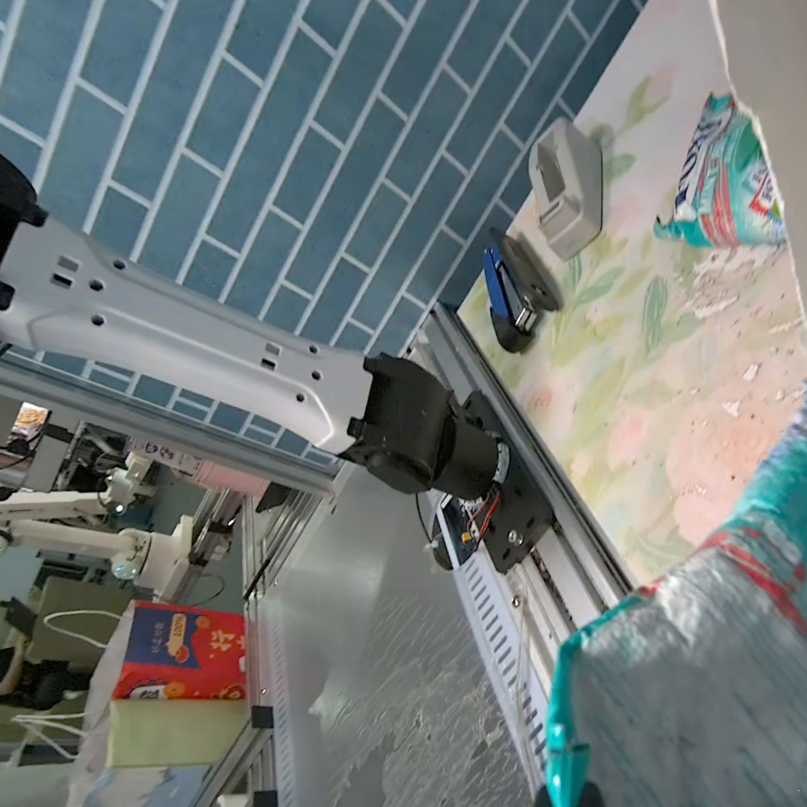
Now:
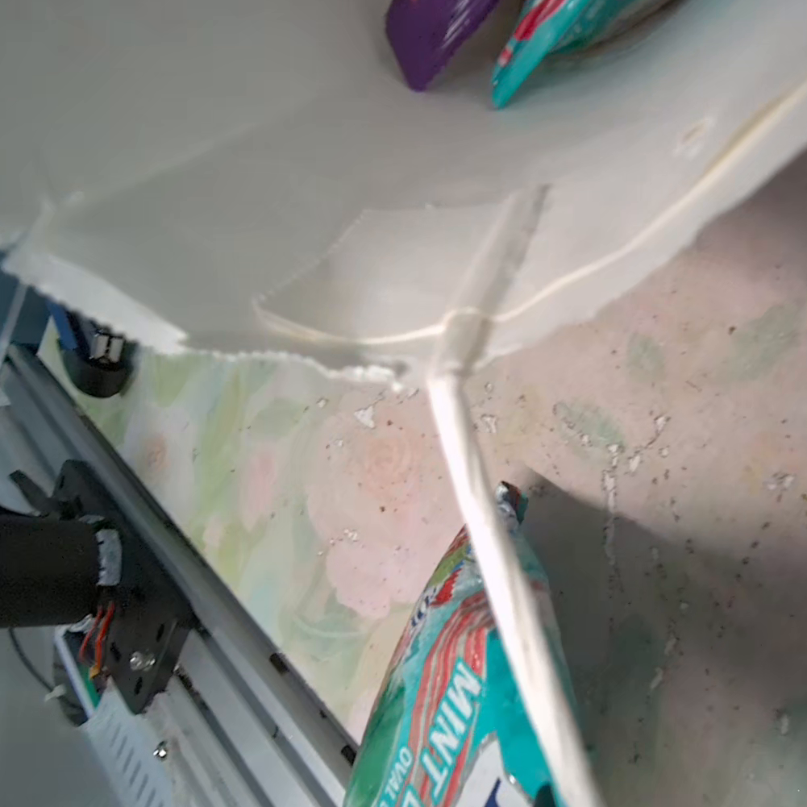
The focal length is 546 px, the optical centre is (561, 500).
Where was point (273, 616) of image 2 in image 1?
[621, 533]
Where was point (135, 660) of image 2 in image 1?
[512, 536]
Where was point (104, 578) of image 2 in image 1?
[497, 476]
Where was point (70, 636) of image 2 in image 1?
[448, 510]
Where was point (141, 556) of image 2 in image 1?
[521, 467]
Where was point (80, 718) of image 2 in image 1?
[448, 566]
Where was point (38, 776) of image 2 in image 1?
[410, 596]
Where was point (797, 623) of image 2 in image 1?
out of view
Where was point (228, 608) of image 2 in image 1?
[580, 519]
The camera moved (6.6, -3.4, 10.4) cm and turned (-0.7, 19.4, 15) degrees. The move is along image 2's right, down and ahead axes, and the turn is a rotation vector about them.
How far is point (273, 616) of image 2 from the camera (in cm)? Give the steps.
In image 1: (621, 533)
Lens distortion: small
Without the rotation = (621, 533) rotated by (0.7, -19.4, -15) degrees = (442, 534)
Disparity in x = 442 - 273 = 169 px
Pixels from centre = 442 - 561 = -119 px
Depth = (focal length * move right - pixels from centre * move ahead) / disparity = (546 * 6.6 - (-119) * 10.4) / 169 = (3603.6 - (-1237.6)) / 169 = 4841.2 / 169 = 28.6 cm
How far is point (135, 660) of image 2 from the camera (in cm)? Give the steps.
In image 1: (512, 536)
Lens distortion: small, but non-square pixels can throw off triangulation
Depth ~ 31.9 cm
